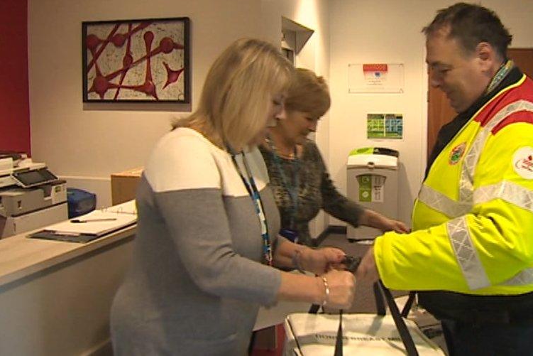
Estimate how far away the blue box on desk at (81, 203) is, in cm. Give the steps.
Edges: (73, 187), (73, 218)
Real span ≈ 22.9 cm
Span in pixels = 218 - 187 = 31 px
Focal length ≈ 640 px
Distance from the camera = focal length × real span / span in pixels = 640 × 22.9 / 31 = 472.8 cm
